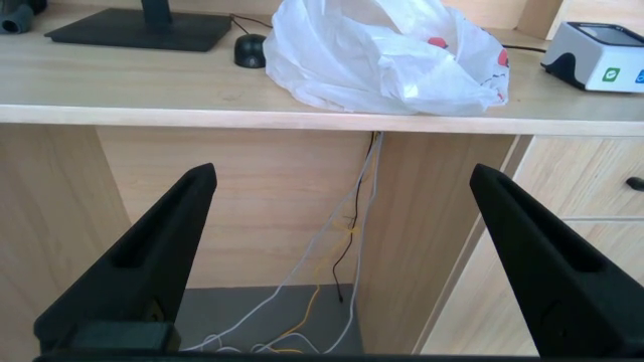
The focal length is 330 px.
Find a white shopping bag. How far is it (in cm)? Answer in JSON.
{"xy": [394, 56], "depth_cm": 29.6}
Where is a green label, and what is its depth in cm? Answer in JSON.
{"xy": [611, 74], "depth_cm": 41.6}
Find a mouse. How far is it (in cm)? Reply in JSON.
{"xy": [249, 44], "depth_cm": 43.0}
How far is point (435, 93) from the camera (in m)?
0.301
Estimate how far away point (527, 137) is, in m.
0.382
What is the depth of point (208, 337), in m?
1.028
